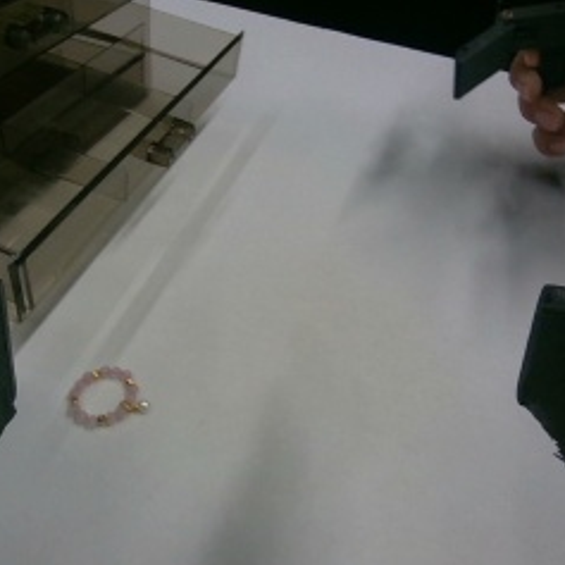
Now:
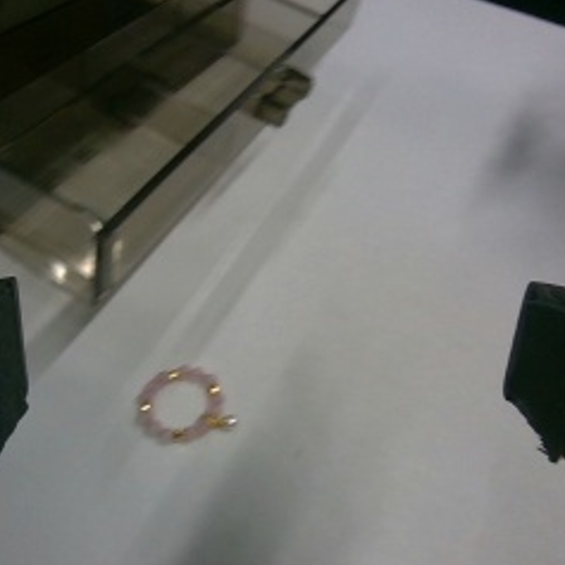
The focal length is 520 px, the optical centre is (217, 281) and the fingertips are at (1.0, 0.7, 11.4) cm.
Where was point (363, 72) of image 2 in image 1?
[258, 110]
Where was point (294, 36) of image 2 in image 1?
[178, 90]
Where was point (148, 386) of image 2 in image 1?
[77, 385]
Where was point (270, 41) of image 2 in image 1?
[164, 95]
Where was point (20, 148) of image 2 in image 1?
out of view
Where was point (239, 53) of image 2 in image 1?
[144, 107]
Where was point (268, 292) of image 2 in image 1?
[175, 301]
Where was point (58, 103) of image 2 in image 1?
out of view
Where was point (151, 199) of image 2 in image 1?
[55, 233]
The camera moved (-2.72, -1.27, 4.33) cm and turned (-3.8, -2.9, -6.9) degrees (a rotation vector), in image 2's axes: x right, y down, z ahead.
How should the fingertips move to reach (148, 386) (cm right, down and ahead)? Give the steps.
Match in image 1: (77, 385)
Lens distortion: small
Without the rotation = (77, 385) rotated by (3.8, 2.9, 6.9) degrees = (97, 333)
Parallax in y = 333 - 386 = -53 px
Pixels from centre = 333 - 281 = 52 px
Depth = (focal length * move down - pixels from centre * move ahead) / parallax = (520 * (-1.27) - 52 * 4.33) / (-53) = (-660.4 - 225.16) / (-53) = -885.56 / (-53) = 16.7 cm
Right of the camera = (x - centre x) * depth / focal length = (148 - 217) * 16.7 / 520 = -2.2 cm
Down from the camera = (y - centre y) * depth / focal length = (386 - 281) * 16.7 / 520 = 3.4 cm
From the fingertips = (right, down, depth) - fingertips = (-2.2, 3.4, 16.7) - (1.0, 0.7, 11.4) = (-3.2, 2.7, 5.3) cm
If I closed now, would that point be between the fingertips? no
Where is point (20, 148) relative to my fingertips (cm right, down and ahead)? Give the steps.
Match in image 1: out of view, so can't triangulate
Depth by eye ≈ 19.0 cm
Right of the camera = (x - centre x) * depth / focal length = (20 - 217) * 19.0 / 520 = -7.2 cm
Down from the camera = (y - centre y) * depth / focal length = (148 - 281) * 19.0 / 520 = -4.9 cm
From the fingertips = (right, down, depth) - fingertips = (-7.2, -4.9, 19.0) - (1.0, 0.7, 11.4) = (-8.2, -5.6, 7.6) cm
If I closed now, would that point be between the fingertips? no
